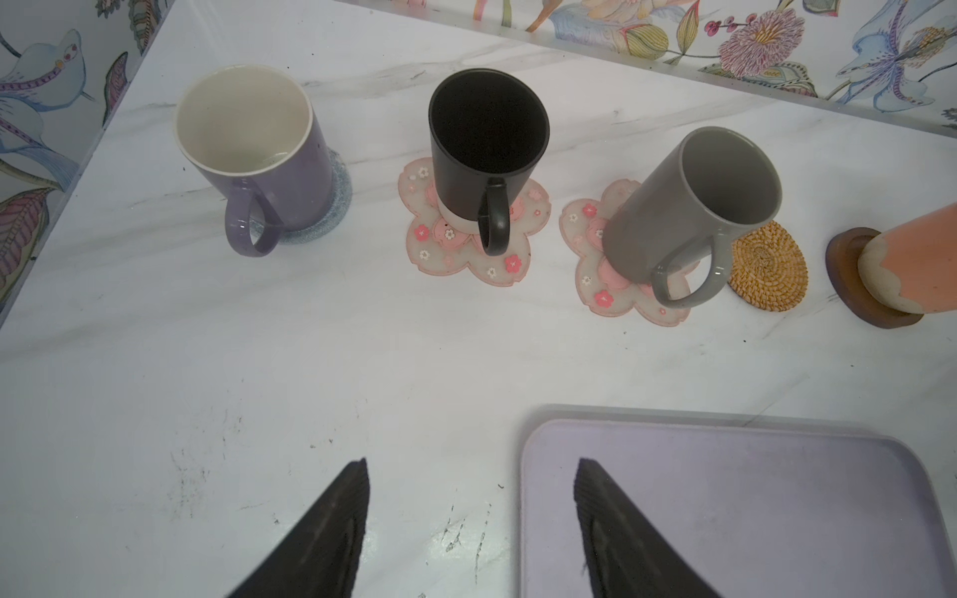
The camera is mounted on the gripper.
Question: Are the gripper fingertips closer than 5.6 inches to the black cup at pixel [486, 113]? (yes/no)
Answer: no

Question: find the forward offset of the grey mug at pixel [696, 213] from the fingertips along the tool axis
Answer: 6.6 inches

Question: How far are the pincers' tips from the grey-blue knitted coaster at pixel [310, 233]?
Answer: 10.6 inches

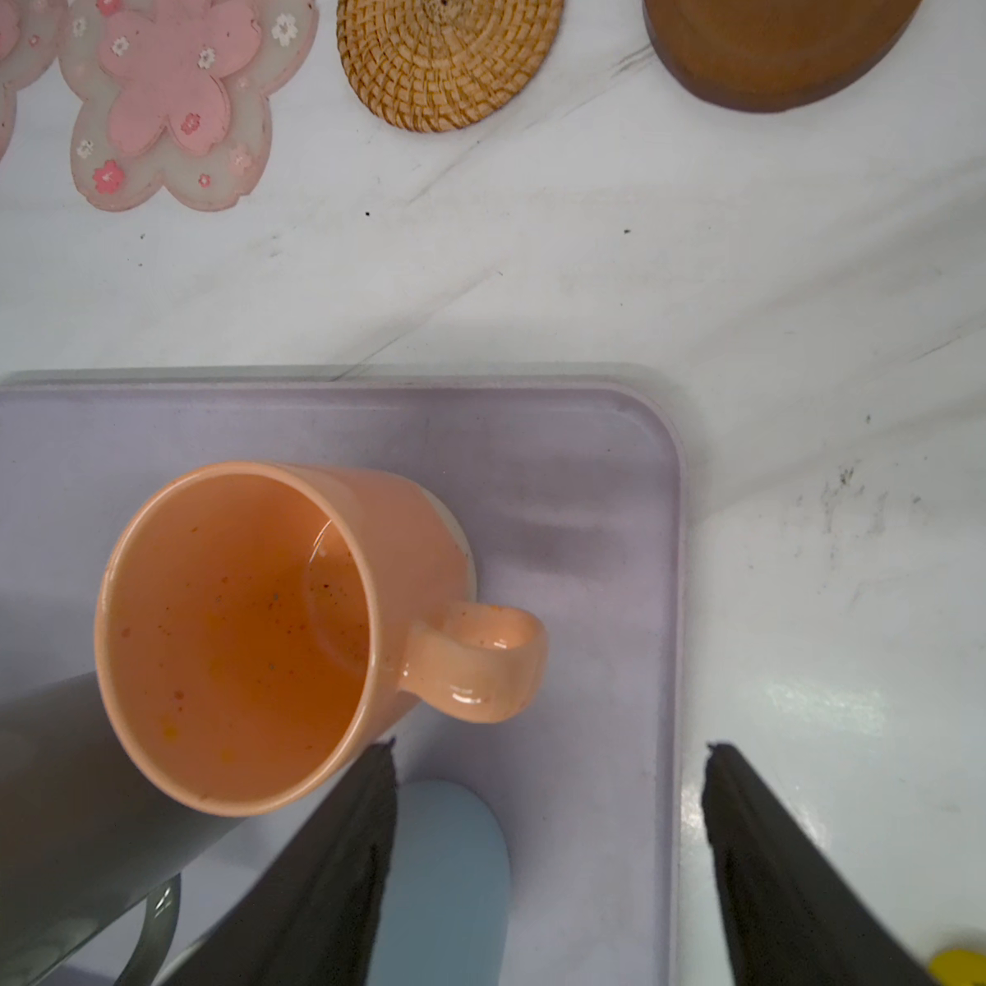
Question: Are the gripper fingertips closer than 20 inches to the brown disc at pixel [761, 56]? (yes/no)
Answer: yes

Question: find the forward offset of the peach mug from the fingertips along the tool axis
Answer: 4.5 inches

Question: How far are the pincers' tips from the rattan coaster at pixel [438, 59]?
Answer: 10.7 inches

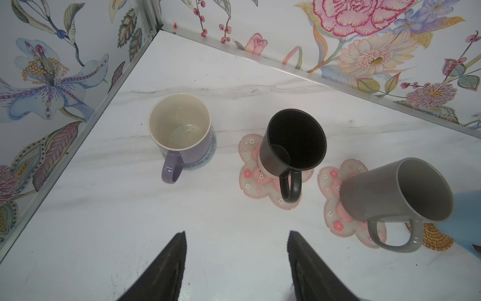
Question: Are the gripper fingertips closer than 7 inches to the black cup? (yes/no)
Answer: no

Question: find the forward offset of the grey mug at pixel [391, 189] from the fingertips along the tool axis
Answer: 4.5 inches

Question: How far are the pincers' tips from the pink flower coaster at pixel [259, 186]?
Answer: 8.6 inches

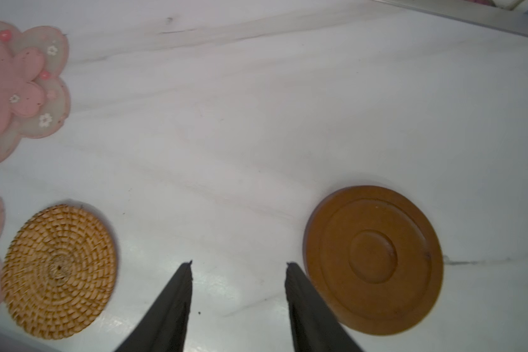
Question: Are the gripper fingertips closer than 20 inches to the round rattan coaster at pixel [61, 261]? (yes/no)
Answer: yes

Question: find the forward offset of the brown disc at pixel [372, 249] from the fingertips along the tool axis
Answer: 2.6 inches

